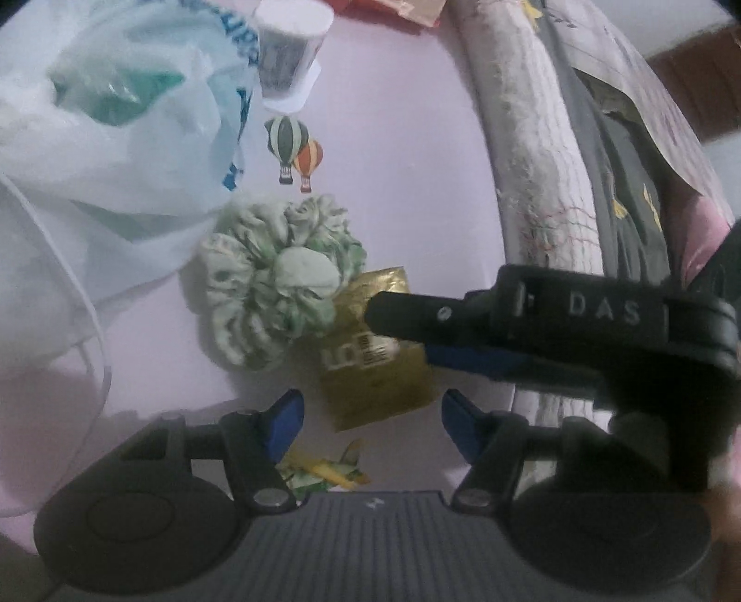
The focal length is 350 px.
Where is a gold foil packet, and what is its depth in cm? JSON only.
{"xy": [374, 377], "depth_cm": 16.5}
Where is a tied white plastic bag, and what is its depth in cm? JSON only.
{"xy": [122, 151], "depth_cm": 7.8}
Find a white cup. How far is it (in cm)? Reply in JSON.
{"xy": [292, 28], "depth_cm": 12.7}
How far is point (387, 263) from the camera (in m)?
0.205
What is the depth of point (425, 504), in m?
0.061
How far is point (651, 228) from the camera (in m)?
0.333
